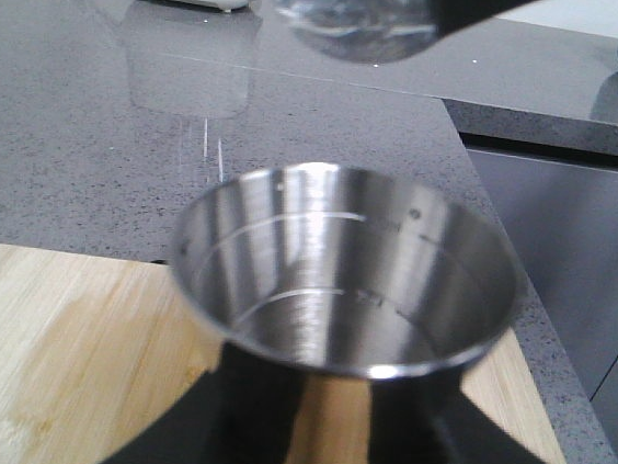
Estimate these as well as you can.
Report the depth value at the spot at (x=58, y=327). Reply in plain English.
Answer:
Measured from the camera, the spot at (x=58, y=327) is 0.243m away.
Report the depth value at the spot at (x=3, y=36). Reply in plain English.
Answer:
Measured from the camera, the spot at (x=3, y=36) is 0.588m away.
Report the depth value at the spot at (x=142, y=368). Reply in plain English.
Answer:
Measured from the camera, the spot at (x=142, y=368) is 0.231m away.
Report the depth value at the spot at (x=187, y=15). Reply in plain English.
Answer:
Measured from the camera, the spot at (x=187, y=15) is 0.783m away.
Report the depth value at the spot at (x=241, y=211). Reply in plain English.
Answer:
Measured from the camera, the spot at (x=241, y=211) is 0.085m away.
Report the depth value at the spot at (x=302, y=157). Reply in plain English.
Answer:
Measured from the camera, the spot at (x=302, y=157) is 0.463m away.
